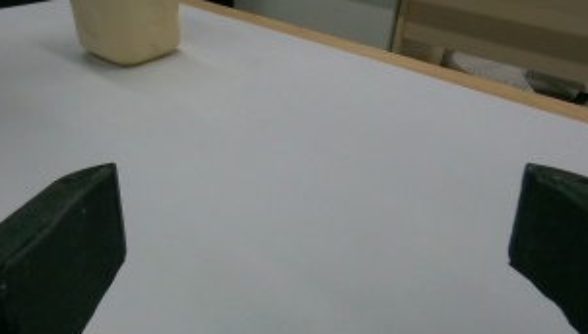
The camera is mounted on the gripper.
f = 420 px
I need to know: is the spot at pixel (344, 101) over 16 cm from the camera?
yes

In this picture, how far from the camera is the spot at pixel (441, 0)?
about 139.6 cm

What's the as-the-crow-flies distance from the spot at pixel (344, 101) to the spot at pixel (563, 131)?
about 17.8 cm

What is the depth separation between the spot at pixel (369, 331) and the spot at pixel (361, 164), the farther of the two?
about 10.6 cm

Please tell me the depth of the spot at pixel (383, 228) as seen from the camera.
about 23.6 cm

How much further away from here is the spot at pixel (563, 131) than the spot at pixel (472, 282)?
about 13.8 cm

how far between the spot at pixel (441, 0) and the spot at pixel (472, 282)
about 139.3 cm

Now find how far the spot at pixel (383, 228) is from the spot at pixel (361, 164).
about 6.2 cm

